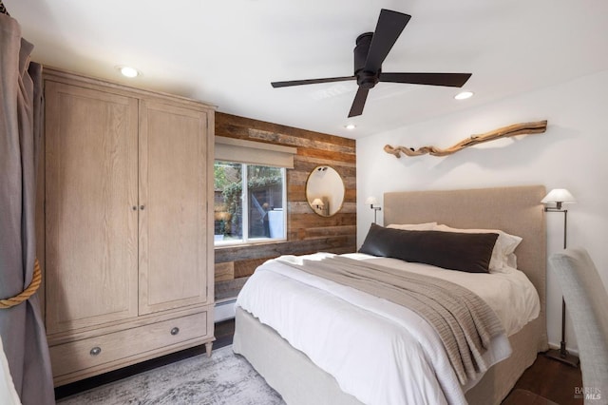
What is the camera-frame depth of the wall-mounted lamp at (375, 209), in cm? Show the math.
Edges: (367, 198), (376, 223)
Actual span parallel to the image plane ~ 38.4 cm
Span in the image = sqrt((376 - 367)**2 + (223 - 198)**2) = 27 px
Focal length ~ 270 px
Distance from the camera = focal length * actual span / span in the image = 270 * 38.4 / 27 = 384.0 cm
